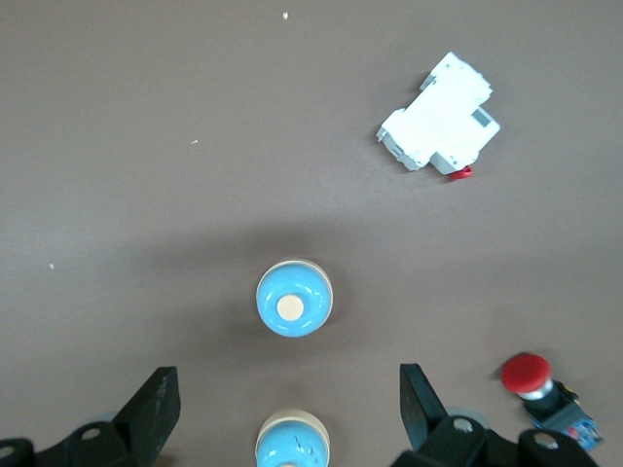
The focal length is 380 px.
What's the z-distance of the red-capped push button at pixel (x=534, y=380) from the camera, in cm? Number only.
29
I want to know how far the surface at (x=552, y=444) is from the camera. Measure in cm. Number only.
9
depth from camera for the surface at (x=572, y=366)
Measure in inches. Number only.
12
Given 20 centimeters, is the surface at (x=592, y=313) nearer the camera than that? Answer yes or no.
no
